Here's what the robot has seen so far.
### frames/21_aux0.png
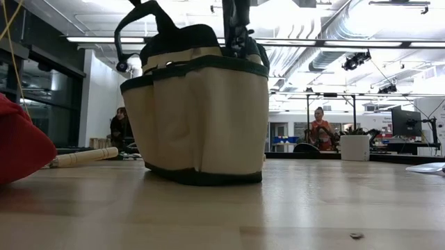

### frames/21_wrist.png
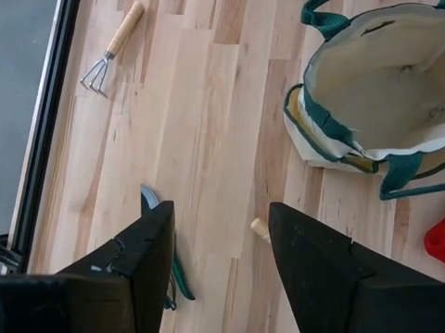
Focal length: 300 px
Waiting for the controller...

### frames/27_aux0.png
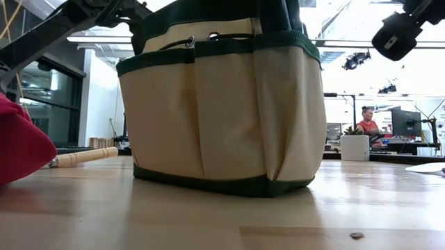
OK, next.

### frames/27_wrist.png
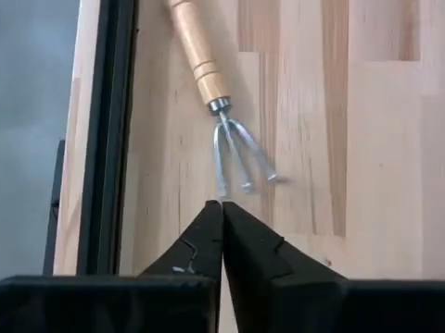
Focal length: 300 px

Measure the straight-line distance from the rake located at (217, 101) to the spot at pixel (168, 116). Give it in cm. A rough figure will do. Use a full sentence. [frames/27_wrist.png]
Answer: The 3D distance between the rake located at (217, 101) and the spot at pixel (168, 116) comes to 3 centimetres.
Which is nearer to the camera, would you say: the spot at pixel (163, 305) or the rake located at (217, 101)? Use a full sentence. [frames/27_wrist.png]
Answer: Between the rake located at (217, 101) and the spot at pixel (163, 305), the nearer to the camera turns out to be the spot at pixel (163, 305).
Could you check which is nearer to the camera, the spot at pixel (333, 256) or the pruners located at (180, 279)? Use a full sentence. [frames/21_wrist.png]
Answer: Looking at the spot at pixel (333, 256) and the pruners located at (180, 279), the camera sits closer to the spot at pixel (333, 256).
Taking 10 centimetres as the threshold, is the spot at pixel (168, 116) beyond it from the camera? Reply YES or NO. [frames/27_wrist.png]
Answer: YES
